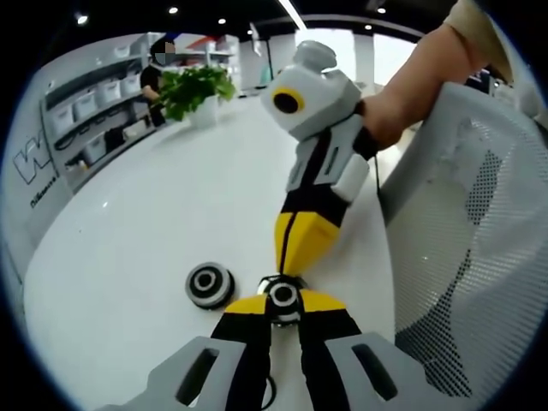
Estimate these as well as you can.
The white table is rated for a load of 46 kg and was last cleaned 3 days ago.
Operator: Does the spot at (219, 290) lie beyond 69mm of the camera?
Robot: Yes.
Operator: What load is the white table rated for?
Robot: 46 kg
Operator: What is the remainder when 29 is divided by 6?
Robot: The remainder when 29 is divided by 6 is 5.
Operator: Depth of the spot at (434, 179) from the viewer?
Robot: 167mm, roughly.
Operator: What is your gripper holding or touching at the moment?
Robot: My gripper's yellow-tipped fingers are at a small round black and silver part.
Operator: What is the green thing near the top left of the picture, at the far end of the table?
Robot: A leafy potted plant
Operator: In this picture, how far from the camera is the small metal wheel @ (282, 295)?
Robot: It's 121mm away.
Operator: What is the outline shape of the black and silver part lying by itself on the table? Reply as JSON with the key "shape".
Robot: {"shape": "round"}
